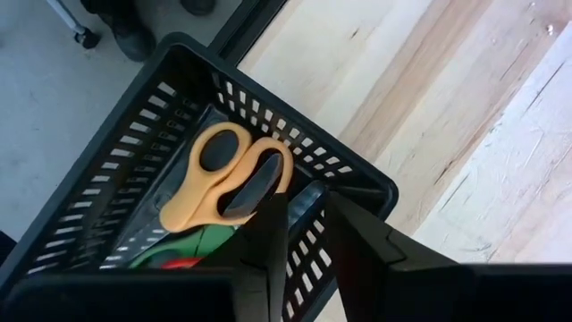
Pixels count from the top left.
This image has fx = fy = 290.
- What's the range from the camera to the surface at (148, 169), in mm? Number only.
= 151
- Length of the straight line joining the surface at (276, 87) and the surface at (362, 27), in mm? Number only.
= 62
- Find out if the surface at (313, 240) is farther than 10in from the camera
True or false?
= False.
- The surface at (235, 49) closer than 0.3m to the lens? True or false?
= True.
